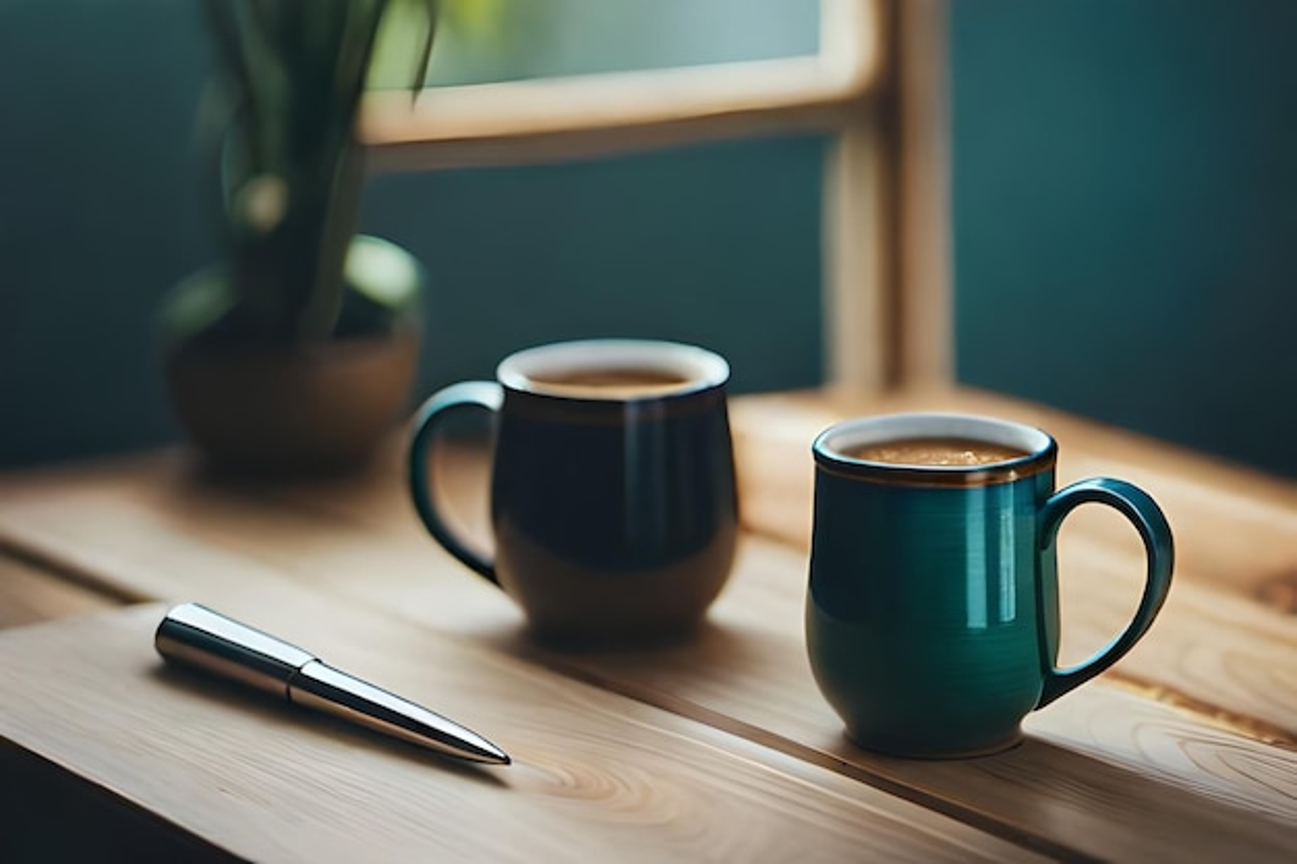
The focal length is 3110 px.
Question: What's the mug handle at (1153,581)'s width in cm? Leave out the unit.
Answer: 4

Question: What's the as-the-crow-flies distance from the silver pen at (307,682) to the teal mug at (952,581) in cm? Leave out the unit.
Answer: 21

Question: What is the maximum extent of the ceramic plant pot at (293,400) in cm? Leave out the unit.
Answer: 10

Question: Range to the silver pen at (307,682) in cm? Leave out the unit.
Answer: 100

